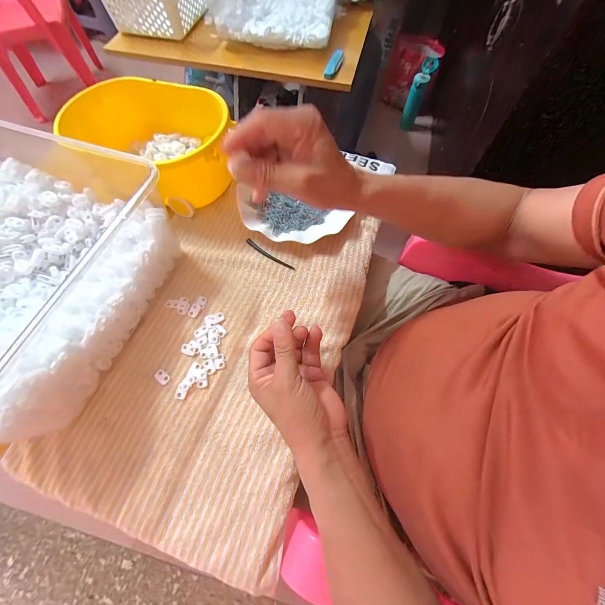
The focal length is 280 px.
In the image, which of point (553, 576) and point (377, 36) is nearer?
point (553, 576)

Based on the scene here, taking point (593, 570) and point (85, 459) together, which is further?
point (85, 459)

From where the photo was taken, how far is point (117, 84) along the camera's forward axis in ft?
1.346

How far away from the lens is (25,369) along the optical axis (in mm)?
240

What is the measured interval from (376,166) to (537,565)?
0.518 m

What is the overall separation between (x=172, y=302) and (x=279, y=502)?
0.271m

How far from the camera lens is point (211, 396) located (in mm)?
329

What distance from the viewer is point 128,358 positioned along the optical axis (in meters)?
0.352

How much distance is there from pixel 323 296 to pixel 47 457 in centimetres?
36.2

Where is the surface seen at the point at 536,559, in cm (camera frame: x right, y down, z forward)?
(14.5, 15.9, 17.2)

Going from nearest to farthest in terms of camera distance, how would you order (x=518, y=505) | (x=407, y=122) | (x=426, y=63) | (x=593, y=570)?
(x=593, y=570) < (x=518, y=505) < (x=426, y=63) < (x=407, y=122)

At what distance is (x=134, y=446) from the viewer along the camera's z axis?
1.018 ft

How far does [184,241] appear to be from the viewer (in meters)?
0.416

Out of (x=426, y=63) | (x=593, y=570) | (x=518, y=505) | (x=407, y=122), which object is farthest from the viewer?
(x=407, y=122)

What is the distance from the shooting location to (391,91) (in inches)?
56.16

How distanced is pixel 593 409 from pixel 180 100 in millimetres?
590

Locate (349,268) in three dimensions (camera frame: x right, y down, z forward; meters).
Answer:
(0.069, -0.049, 0.403)

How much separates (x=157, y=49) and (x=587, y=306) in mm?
940

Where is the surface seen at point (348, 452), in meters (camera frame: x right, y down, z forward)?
(0.043, 0.141, 0.261)

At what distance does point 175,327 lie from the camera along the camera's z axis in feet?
1.201

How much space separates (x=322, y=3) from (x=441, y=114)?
981 millimetres

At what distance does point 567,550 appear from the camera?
0.525 feet

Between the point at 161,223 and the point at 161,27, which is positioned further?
the point at 161,27
